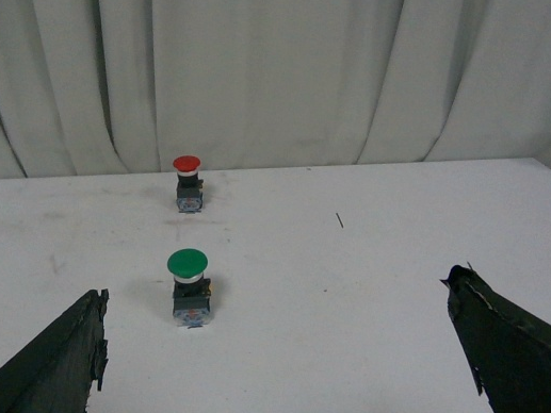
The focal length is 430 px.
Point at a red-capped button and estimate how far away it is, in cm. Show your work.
Location: (185, 164)
Edges: (173, 163), (199, 163)
Size in the image = 199 - 173 = 26 px
Real size ≈ 3.7 cm
Depth = focal length * real size / size in the image = 430 * 3.7 / 26 = 61.2 cm
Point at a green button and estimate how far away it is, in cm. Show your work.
Location: (188, 263)
Edges: (168, 269), (206, 257)
Size in the image = sqrt((206 - 168)^2 + (269 - 257)^2) = 40 px
Real size ≈ 3.8 cm
Depth = focal length * real size / size in the image = 430 * 3.8 / 40 = 40.9 cm
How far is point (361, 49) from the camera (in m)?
0.603
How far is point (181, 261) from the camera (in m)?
0.403
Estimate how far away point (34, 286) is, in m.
0.491
